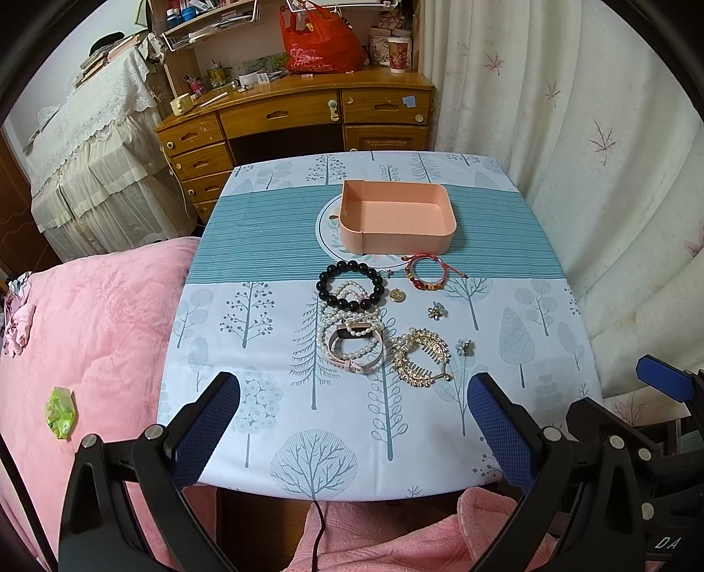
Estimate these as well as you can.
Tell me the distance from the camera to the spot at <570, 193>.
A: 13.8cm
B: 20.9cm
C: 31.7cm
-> C
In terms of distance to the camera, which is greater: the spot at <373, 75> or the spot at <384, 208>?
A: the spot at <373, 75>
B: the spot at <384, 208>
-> A
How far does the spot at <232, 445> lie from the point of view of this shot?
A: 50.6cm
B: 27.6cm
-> B
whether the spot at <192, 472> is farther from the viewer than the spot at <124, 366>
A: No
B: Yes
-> A
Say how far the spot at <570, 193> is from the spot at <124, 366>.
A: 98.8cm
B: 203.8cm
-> A
